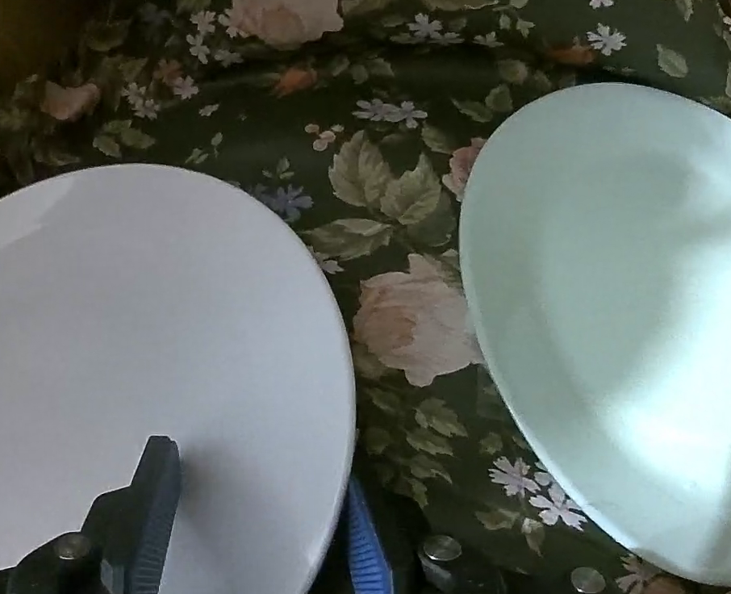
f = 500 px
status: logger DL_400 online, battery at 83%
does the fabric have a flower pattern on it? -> yes, it does
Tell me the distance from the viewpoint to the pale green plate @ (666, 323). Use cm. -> approx. 14.1 centimetres
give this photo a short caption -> two plates on a floral cloth
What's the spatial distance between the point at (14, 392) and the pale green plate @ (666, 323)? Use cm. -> approx. 21.7 centimetres
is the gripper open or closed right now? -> open, around the rim
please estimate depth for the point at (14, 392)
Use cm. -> approx. 13.3 centimetres
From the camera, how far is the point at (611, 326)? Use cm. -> approx. 14.2 centimetres
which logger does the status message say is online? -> the logger that's online is DL_400.
